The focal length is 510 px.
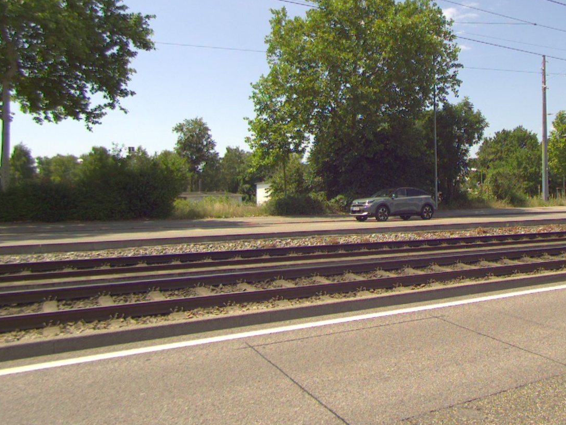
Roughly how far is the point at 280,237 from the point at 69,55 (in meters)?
14.3

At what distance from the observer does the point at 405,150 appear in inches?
1180

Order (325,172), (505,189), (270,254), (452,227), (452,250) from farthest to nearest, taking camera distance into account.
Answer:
(505,189)
(325,172)
(452,227)
(452,250)
(270,254)

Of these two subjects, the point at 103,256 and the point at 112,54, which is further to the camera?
the point at 112,54

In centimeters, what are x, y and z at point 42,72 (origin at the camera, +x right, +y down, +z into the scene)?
(-1200, -681, 2681)

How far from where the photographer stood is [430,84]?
29005 mm

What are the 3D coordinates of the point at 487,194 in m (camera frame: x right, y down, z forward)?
(15.31, -1.28, 36.63)

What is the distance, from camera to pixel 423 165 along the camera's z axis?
3440cm

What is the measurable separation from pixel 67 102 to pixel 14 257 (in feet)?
55.1

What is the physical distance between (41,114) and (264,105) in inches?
454

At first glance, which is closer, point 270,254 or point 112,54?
point 270,254

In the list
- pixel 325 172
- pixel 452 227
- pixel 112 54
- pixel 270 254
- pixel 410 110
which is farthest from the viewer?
pixel 325 172

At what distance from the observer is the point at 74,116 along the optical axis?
26338 mm

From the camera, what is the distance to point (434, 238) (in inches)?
552

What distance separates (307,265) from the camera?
8987mm

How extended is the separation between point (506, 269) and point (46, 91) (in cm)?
2315

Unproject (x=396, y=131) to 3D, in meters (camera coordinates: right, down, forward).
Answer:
(7.05, -4.83, 30.84)

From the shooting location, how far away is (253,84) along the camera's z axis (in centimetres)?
2935

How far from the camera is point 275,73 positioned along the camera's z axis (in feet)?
94.3

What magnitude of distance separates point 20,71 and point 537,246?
963 inches

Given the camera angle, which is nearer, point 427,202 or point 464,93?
point 427,202

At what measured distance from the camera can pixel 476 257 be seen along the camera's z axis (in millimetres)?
10438

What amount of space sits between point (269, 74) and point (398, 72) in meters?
7.23
